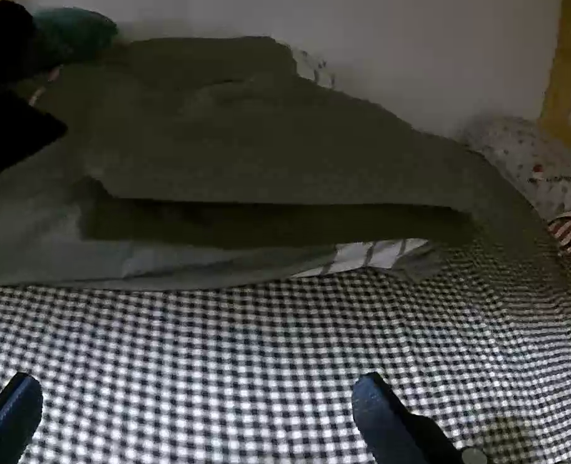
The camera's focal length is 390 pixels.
Question: Is point [407, 47] more in the foreground than the checked bed seen at [203, 390]? Write 1 for yes and 0 for no.
Answer: 0

Question: Work out which of point [469, 208] and point [375, 6] is closer to the camera. Reply in plain English.
Answer: Going with point [469, 208].

Question: depth from camera for the folded olive-green garment seen at [266, 159]
In centimetres, please. Roughly is fine. Reply in plain English.
Answer: Approximately 46 cm.

Question: Check whether the distance from the camera to point [322, 323] exceeds 20 cm. Write 1 for yes and 0 for no.
Answer: 1

